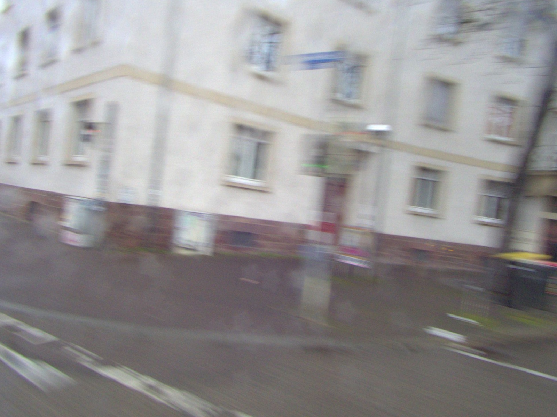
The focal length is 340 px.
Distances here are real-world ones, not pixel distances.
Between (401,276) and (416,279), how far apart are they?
39 cm

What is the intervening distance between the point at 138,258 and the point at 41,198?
16.7ft

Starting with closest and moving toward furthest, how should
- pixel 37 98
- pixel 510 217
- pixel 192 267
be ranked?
pixel 192 267, pixel 510 217, pixel 37 98

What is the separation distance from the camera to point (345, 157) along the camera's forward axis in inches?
199

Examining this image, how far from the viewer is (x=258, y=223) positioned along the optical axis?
9.74 meters

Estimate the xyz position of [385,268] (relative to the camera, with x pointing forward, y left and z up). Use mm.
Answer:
(10715, -3318, -1801)

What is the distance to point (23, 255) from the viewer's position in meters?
6.59

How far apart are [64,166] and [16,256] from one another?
360 centimetres

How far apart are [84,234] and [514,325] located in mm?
9045

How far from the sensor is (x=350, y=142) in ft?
16.6

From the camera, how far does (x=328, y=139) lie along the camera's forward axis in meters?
5.20

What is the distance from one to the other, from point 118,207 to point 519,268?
8.98 metres

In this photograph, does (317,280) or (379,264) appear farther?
(379,264)

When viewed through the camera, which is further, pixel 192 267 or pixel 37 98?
pixel 37 98

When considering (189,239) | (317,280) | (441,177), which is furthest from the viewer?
(441,177)

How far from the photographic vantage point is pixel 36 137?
1091cm

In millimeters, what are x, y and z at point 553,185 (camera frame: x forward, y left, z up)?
(13040, -10074, 817)

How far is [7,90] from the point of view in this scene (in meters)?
13.1

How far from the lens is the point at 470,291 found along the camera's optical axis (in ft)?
28.7

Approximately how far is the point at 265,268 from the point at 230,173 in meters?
2.97

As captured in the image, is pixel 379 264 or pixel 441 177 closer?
pixel 379 264

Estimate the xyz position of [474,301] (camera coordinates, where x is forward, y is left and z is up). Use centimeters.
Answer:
(783, -438, -202)

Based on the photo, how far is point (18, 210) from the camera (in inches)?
448
